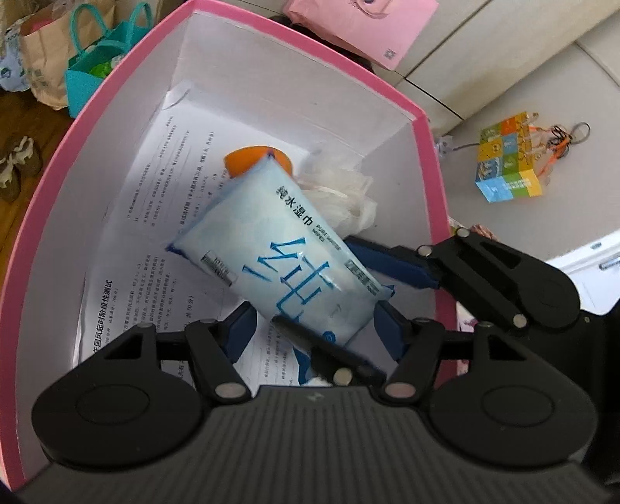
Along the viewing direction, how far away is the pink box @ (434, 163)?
~0.196 m
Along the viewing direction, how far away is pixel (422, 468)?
~0.036 m
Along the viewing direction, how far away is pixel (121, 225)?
~0.167 m
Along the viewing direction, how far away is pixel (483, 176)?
~0.743 m
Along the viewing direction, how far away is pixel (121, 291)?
~0.154 m
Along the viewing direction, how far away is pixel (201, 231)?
~0.136 m
